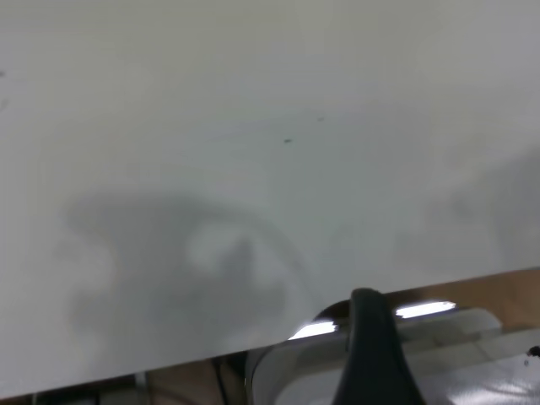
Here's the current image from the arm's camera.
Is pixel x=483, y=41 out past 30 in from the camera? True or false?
false
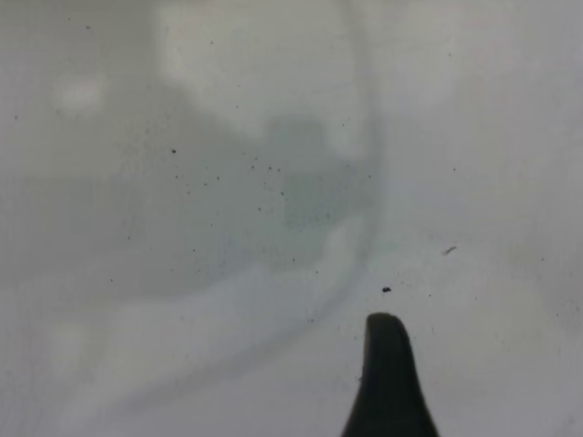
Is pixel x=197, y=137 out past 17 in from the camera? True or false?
false
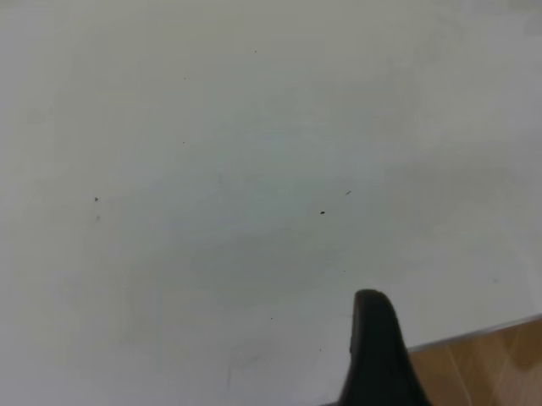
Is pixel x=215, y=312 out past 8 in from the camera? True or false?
true
